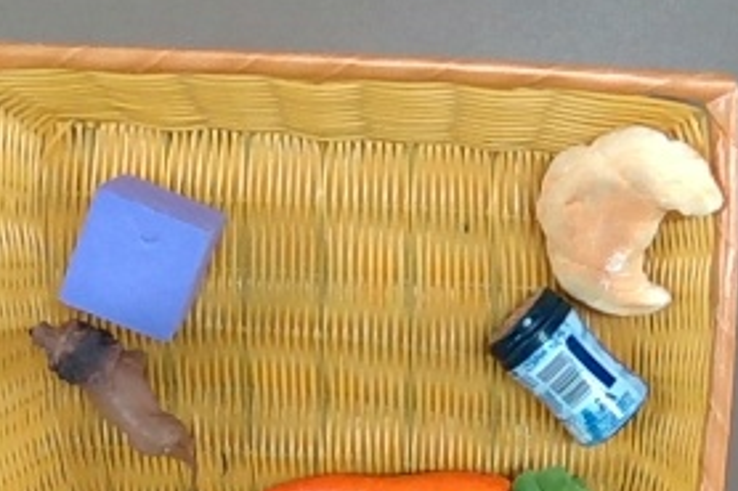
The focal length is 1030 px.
From one position equally far from both, which of the brown basket at (372, 181) or the purple cube at (149, 240) would still fit entirely in the frame at a tighter zoom?
A: the brown basket
B: the purple cube
B
If only a small patch of counter is free, is the brown basket at (372, 181) the better one to put there rather than the purple cube at (149, 240)?
A: no
B: yes
A
Which way should I slide the picture under the crop box to centre the purple cube at (149, 240), left or right?
A: right
B: left
A
